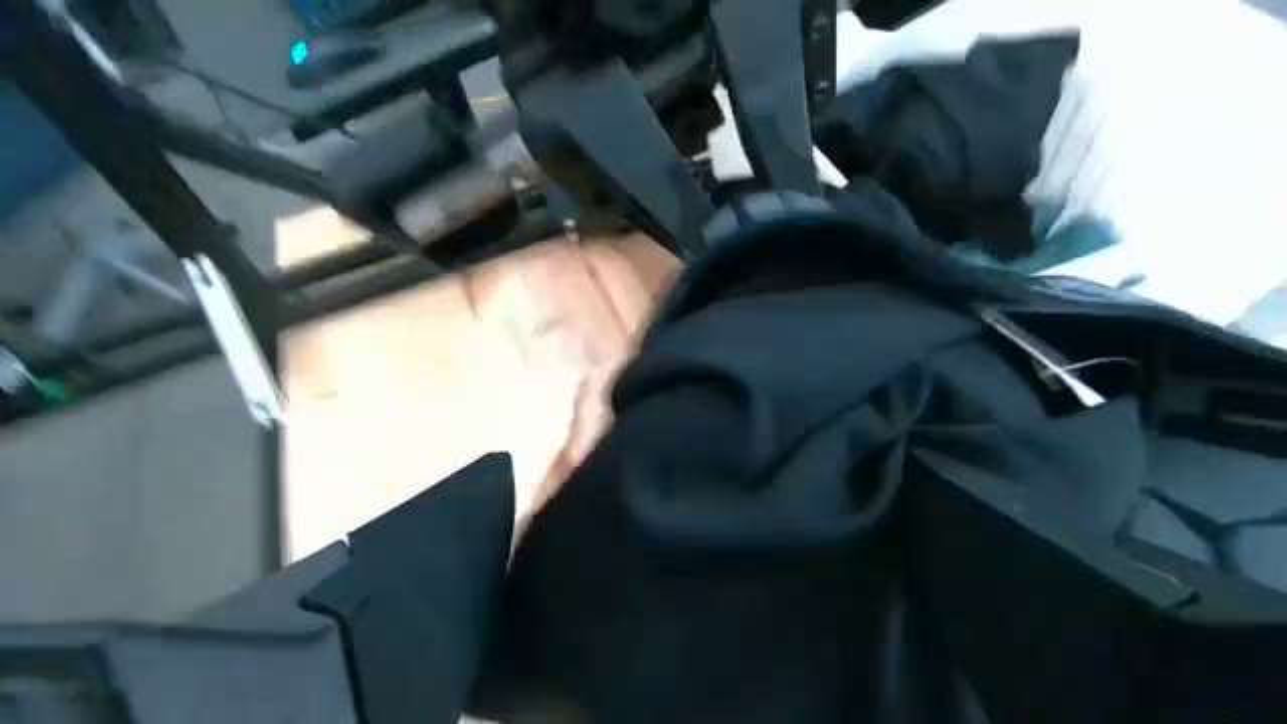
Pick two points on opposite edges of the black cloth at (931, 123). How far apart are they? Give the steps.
Real span ~ 14.8 cm
Opposite edges: (834, 102), (1040, 147)
Apparent span = sqrt((1040 - 834)**2 + (147 - 102)**2) = 211 px
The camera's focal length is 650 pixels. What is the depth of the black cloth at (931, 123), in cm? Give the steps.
Distance from the camera = focal length * real span / apparent span = 650 * 14.8 / 211 = 45.6 cm
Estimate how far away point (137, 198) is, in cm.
49.1
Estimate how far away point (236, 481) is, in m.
0.544
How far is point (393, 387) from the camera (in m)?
0.588
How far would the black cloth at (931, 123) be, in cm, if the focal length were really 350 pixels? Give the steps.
Distance from the camera = focal length * real span / apparent span = 350 * 14.8 / 211 = 24.5 cm
